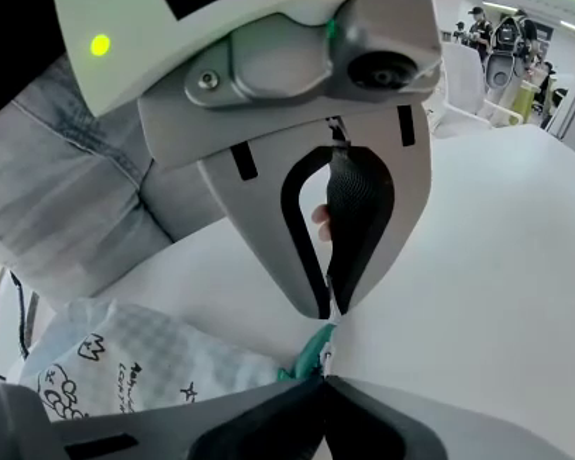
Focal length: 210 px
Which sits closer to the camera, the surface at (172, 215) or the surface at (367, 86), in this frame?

The surface at (367, 86).

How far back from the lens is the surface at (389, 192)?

About 10.0 centimeters.

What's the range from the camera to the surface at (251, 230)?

About 10.0 centimeters.

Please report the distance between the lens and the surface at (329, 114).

About 8.7 centimeters.

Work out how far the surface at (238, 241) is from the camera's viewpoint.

About 18.8 centimeters.

